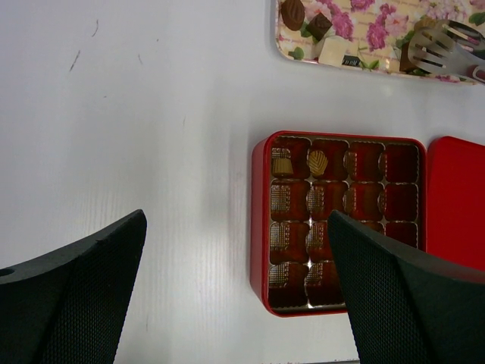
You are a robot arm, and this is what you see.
Q: If the robot picked up the floral tray at <377, 26>, which horizontal direction would it need to carry it to reach the red lid at <455, 208>?
A: right
Q: Vertically in the image, from the floral tray at <377, 26> to the red box at <374, 178>: up or down?
A: down
Q: Looking at the picture, is the floral tray at <377, 26> down or up from the red lid at <455, 208>? Just say which.
A: up
Q: In the camera's frame, what displacement brings the red box at <374, 178> to where the brown chocolate at <406, 66> is? Give left/right, up/down and forward/back. (Unit: mm)
A: 64 mm to the right; 143 mm up; 52 mm forward
Q: Advancing 80 mm: do the gripper fingertips pass the red lid at <455, 208>?
A: no
